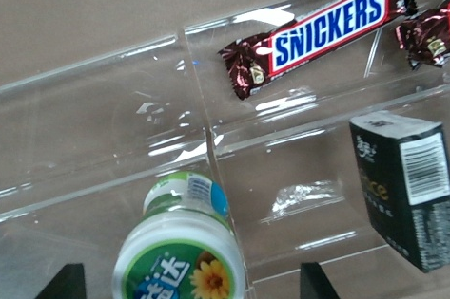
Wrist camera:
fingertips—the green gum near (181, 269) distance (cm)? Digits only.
1.0
